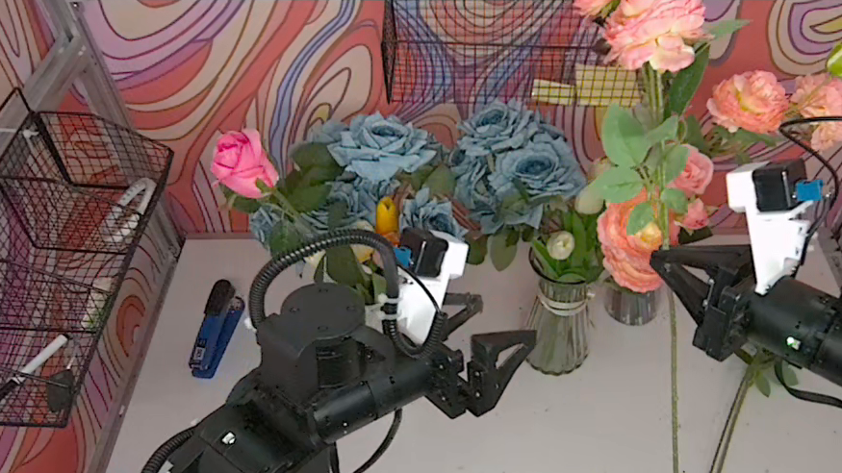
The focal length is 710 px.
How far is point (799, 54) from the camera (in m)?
1.028
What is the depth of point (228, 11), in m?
0.958
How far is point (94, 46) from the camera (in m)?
0.975
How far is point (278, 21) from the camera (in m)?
0.971
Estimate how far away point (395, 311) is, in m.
0.542
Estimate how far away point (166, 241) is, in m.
1.230
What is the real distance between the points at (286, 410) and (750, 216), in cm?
35.8
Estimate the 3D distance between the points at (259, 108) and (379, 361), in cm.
68.8
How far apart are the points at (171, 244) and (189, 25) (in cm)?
41.1
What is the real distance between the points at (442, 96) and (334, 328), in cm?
69.4
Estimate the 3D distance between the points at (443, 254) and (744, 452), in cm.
63.7
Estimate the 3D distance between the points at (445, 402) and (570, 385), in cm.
48.5
